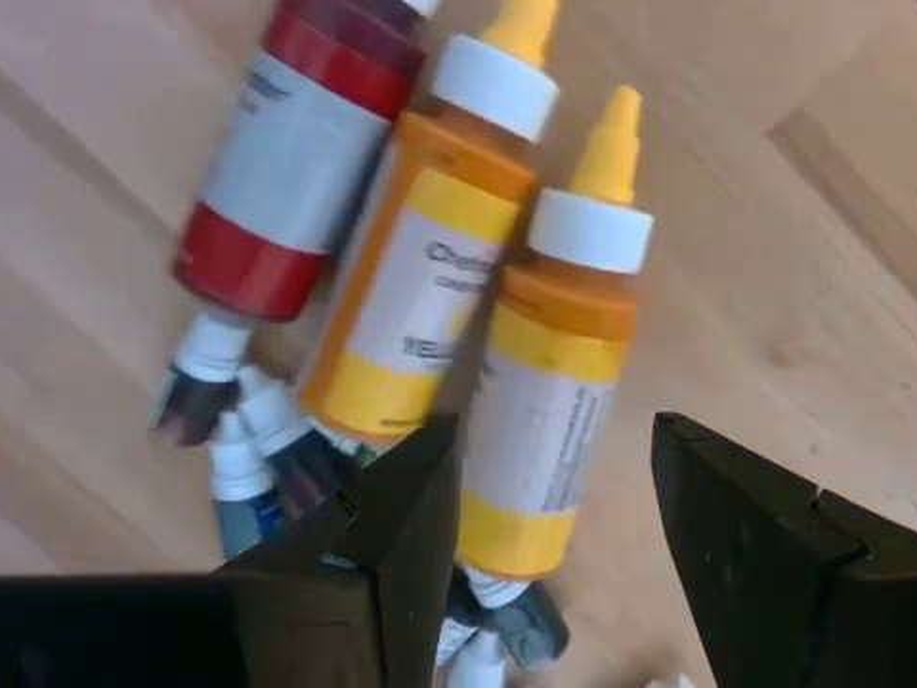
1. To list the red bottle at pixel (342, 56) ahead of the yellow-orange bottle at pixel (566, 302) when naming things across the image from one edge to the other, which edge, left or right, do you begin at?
left
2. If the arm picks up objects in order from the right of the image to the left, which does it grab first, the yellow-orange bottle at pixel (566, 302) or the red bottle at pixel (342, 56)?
the yellow-orange bottle
